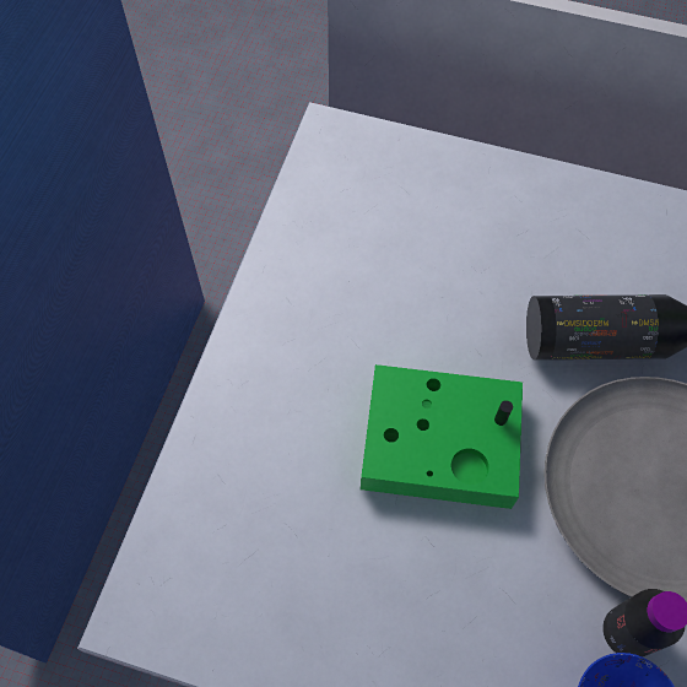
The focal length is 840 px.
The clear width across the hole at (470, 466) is 0.036 m.
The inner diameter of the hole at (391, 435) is 0.015 m.
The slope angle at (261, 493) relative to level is 0 deg.
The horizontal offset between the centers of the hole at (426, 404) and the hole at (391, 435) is 0.049 m.
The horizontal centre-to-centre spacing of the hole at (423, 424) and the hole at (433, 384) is 0.045 m.
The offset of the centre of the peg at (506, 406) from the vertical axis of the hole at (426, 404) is 0.074 m.
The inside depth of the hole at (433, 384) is 0.023 m.
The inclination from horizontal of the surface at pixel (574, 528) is 16 deg.
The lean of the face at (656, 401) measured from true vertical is 76 deg.
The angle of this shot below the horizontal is 63 deg.
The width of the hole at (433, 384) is 0.014 m.
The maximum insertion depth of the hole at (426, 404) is 0.004 m.
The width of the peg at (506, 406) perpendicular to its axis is 0.012 m.
